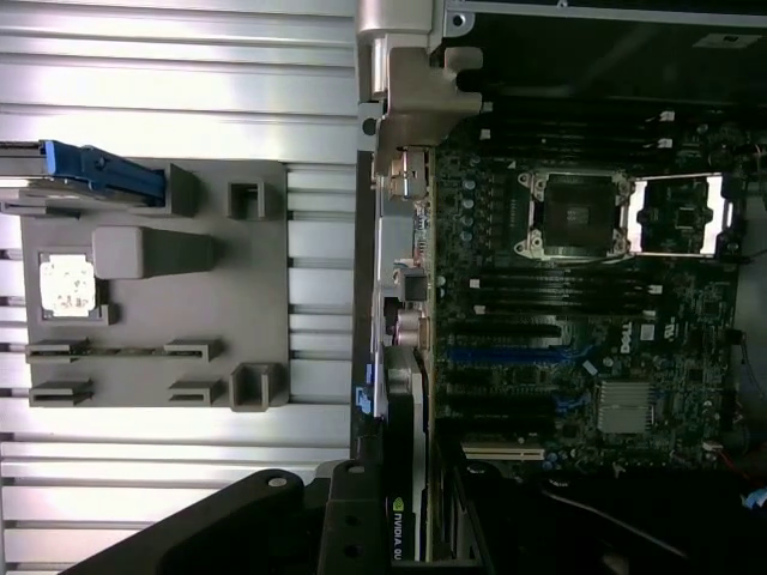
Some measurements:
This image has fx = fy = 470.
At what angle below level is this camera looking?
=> 86°.
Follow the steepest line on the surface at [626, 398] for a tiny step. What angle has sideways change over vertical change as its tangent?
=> 89°.
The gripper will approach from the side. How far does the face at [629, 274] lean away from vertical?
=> 86°.
